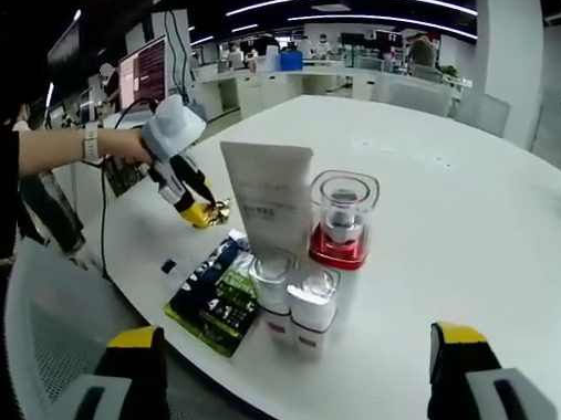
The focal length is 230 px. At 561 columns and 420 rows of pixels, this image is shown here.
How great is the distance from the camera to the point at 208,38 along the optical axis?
4.264 m

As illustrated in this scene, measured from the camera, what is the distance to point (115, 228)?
39.9 centimetres

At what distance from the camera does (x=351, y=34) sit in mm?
3627

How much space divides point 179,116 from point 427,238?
15.04 inches

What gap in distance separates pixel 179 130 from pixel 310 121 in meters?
0.563

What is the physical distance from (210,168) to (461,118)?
172.5 centimetres

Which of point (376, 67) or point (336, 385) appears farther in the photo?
point (376, 67)

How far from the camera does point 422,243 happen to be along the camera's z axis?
0.286 m

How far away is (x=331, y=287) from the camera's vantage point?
0.413ft

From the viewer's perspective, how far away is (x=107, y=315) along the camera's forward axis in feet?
0.803

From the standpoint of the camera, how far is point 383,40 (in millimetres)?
3194

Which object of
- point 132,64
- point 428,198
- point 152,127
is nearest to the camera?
point 152,127

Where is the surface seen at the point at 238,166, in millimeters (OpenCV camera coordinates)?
(-26, -27, 142)

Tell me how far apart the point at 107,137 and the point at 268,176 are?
0.272 metres

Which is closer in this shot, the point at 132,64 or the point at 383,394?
the point at 383,394

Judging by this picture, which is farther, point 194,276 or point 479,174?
point 479,174

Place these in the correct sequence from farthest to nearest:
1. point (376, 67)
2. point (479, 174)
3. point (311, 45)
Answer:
1. point (311, 45)
2. point (376, 67)
3. point (479, 174)

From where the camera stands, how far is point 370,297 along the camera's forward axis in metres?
0.237

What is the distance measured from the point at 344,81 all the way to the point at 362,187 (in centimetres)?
512.2

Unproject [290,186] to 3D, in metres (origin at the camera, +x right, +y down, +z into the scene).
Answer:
(0.006, -0.014, 0.134)

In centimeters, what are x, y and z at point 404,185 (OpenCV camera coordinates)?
(23.7, -5.1, 40.3)

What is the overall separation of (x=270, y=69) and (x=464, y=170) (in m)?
2.718

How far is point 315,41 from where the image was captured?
4.212m
